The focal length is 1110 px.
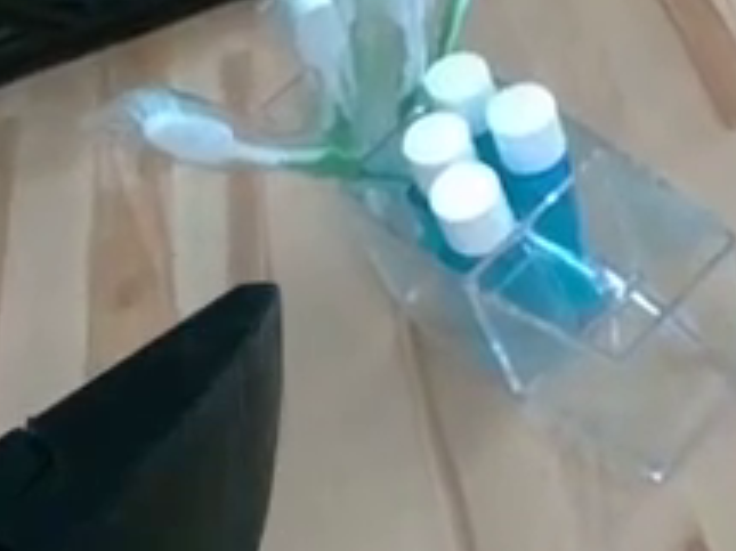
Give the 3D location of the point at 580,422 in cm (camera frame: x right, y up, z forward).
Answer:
(7.4, -5.0, 39.0)

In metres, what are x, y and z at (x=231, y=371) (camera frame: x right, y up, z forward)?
(-0.010, -0.007, 0.089)

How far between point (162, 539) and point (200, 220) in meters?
0.44

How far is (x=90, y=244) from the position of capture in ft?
1.72

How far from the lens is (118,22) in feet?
1.97

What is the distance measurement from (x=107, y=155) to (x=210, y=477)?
1.610ft

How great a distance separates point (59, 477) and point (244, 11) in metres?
0.54

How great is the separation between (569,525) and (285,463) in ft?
0.36

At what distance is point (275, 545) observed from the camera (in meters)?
0.40

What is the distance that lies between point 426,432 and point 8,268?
23.3 cm

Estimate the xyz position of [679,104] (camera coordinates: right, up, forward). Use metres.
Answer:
(0.131, 0.072, 0.455)

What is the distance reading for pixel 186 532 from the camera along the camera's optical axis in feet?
0.27

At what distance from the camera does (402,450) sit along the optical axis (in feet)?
1.34

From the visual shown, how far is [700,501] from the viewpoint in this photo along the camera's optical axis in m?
0.36

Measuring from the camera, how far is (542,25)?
0.51 metres

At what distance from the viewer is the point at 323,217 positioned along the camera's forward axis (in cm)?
48.4

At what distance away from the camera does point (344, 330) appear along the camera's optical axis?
0.45 meters

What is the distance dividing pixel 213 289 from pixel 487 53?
6.46 inches
